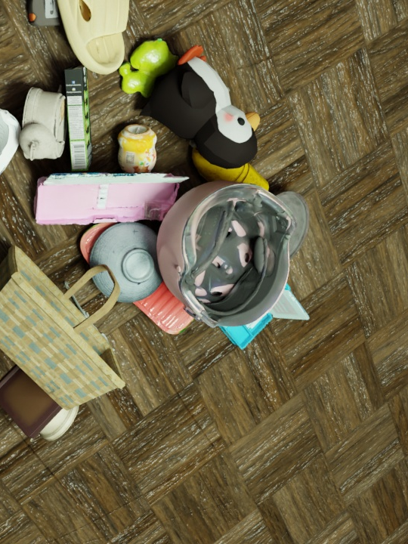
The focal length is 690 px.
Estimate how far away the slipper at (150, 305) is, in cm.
120.2
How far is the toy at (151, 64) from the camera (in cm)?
110.9
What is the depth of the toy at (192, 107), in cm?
110.0
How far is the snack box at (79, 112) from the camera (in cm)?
105.8
